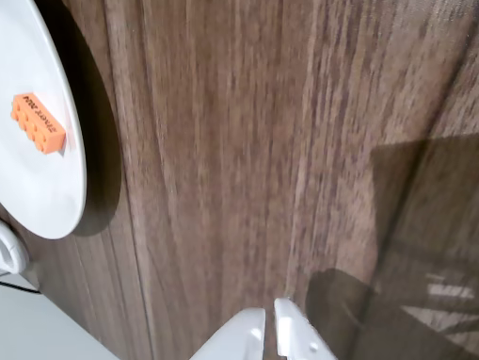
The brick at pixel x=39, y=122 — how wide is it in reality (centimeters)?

1.8 centimeters

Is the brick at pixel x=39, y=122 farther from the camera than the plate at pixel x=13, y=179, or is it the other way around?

the plate

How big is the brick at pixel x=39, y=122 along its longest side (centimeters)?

4.2 centimeters

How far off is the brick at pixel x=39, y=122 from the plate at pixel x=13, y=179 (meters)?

0.104 meters

